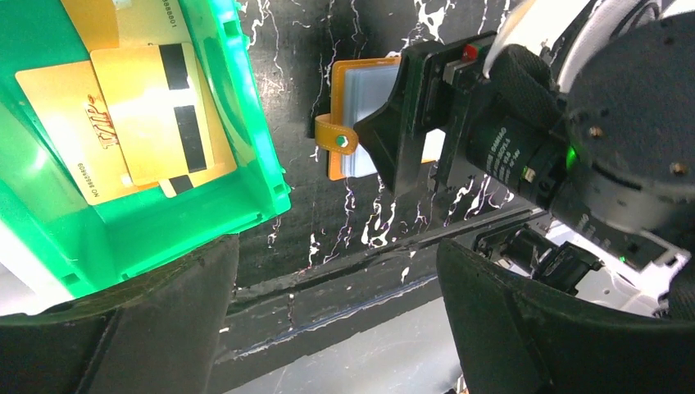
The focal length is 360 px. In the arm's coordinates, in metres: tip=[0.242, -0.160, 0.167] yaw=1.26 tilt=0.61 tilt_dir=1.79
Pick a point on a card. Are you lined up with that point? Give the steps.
Card: at (61, 86)
Going straight down, the gripper lands at: (271, 171)
Gap right in the picture ≈ -0.088 m
Gap up in the picture ≈ 0.042 m
Picture right, in the arm's axes = (cos(yaw), sin(yaw)) = (cos(1.26), sin(1.26)) = (0.306, 0.952)
Picture up, in the arm's axes = (-sin(yaw), cos(yaw)) = (-0.952, 0.306)
Move = gap right × picture right + gap up × picture up = -0.088 × (0.306, 0.952) + 0.042 × (-0.952, 0.306) = (-0.067, -0.071) m
Goal = tip + move = (0.242, -0.160) + (-0.067, -0.071) = (0.175, -0.231) m
Length of the move = √((-0.067)² + (-0.071)²) = 0.098 m
Lined up (within 0.02 m)? 0.098 ≥ 0.02, so no
